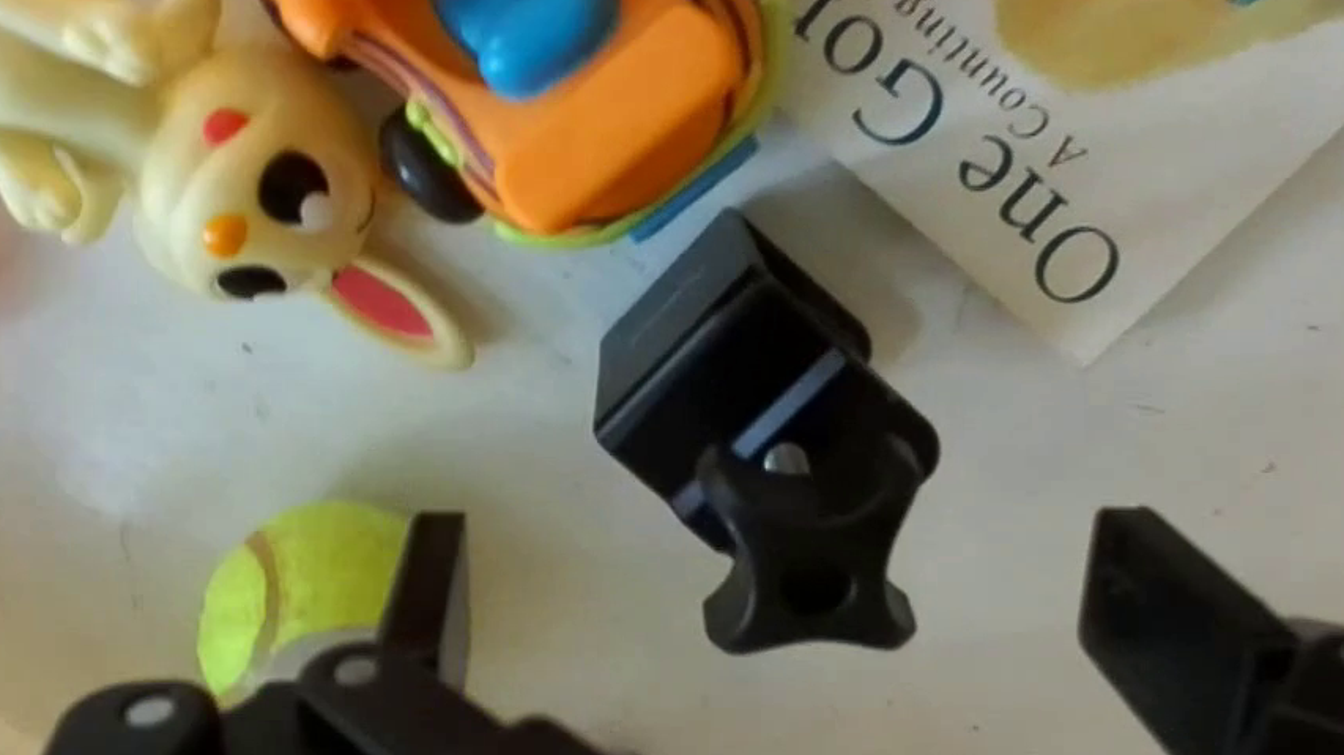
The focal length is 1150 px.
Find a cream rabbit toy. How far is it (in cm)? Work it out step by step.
Position in the image: (79, 87)
Edge pixels: (158, 270), (243, 46)
Size in pixels = √((243 − 158)² + (270 − 46)²) = 240 px
Physical size ≈ 5.1 cm
Distance = focal length × physical size ÷ size in pixels = 1150 × 5.1 ÷ 240 = 24.4 cm
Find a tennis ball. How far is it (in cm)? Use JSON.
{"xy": [297, 599], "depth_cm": 25.3}
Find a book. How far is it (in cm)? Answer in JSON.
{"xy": [1116, 3], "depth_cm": 24.1}
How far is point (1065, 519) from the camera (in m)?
0.296
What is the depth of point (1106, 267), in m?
0.259
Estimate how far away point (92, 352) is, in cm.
29.1
